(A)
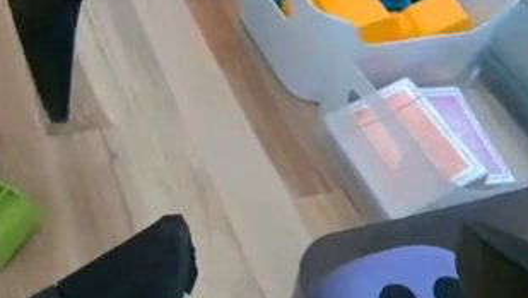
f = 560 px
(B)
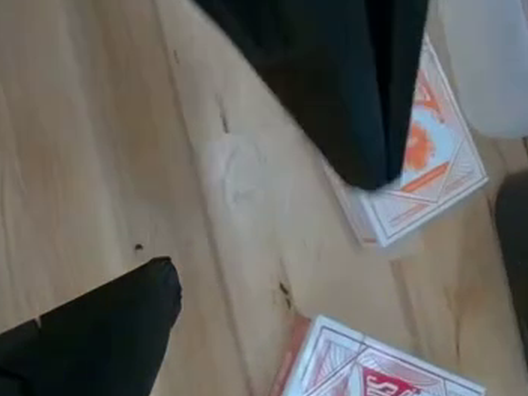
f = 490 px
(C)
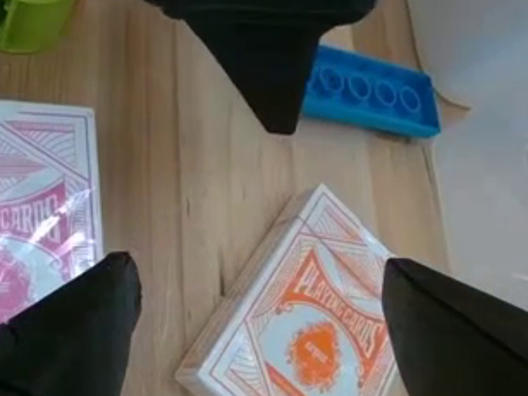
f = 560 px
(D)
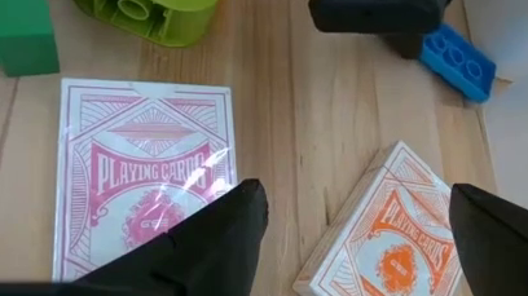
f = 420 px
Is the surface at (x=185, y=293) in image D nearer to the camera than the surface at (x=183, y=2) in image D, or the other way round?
The surface at (x=185, y=293) in image D.
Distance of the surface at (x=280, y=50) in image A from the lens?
Around 16.2 in.
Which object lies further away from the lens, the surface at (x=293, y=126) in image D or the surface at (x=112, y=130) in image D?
The more distant is the surface at (x=293, y=126) in image D.
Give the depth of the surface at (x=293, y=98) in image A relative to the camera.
Roughly 16.4 in from the viewpoint.
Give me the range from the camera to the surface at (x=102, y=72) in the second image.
I'd estimate 7.4 in.
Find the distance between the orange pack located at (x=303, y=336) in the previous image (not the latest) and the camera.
The orange pack located at (x=303, y=336) in the previous image (not the latest) sits about 7.8 in away.
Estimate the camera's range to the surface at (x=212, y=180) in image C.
8.6 in.
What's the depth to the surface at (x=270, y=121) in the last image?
Around 8.4 in.
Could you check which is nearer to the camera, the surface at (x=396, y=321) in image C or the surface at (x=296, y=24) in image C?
It looks like the surface at (x=396, y=321) in image C is nearer.
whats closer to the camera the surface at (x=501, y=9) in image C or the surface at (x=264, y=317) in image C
Looks like the surface at (x=264, y=317) in image C.
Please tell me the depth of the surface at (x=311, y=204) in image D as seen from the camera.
Roughly 8.2 in from the viewpoint.
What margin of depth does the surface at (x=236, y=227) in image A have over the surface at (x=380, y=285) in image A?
Something like 4.1 in.
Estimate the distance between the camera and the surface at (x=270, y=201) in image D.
Looks like 7.9 in.
